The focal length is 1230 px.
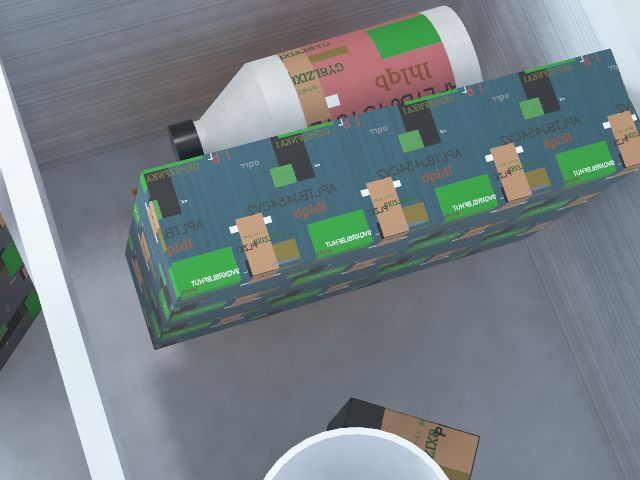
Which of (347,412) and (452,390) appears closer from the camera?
(347,412)

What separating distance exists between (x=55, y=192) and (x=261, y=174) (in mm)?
291

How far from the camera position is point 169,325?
22.69 inches

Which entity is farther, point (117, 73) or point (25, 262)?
point (25, 262)

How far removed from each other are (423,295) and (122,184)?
20.2cm

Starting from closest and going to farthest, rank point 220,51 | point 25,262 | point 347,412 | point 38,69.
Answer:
point 347,412 < point 38,69 < point 220,51 < point 25,262

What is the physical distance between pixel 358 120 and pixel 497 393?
0.920 feet

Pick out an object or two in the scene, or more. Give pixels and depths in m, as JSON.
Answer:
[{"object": "box", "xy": [374, 195], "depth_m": 0.528}]

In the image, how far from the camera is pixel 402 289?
2.533 ft

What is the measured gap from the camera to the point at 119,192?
30.61 inches

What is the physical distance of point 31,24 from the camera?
24.18 inches

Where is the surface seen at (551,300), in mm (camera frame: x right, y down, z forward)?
(143, 37, 764)

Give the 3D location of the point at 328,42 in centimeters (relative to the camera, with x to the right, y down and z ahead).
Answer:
(0.5, -10.5, 65.7)

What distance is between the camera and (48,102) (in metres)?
0.696

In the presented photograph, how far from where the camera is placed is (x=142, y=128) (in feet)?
2.527

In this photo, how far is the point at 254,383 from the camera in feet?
2.442

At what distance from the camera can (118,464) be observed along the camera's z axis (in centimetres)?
50.8

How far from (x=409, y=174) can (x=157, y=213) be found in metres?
0.110
